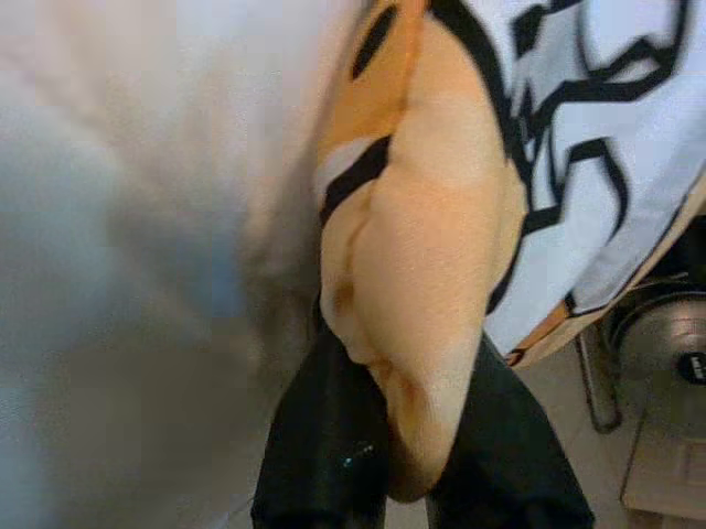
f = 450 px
Compute the norm of the vector from pixel <559, 451> to the blanket @ <414, 321>. Roughly is fine. Reply in plain English.
Answer:
It comes to 3 centimetres.
I want to know how far pixel <567, 218> is from pixel <337, 116>. Roughly is fine. Reply in plain English.
Answer:
Close to 8 centimetres.
Depth reading at the blanket @ <414, 321>? Roughly is fine. Reply in plain English.
Answer:
Its depth is about 5 centimetres.
At what distance from the camera does pixel <337, 116> appear? Roughly is fine. Reply in plain English.
Answer:
The camera is 7 centimetres from pixel <337, 116>.
Measure the straight-line distance from pixel <547, 262> to pixel <423, 41>. Roughly is fine. Reply in plain English.
Answer:
Looks like 8 centimetres.
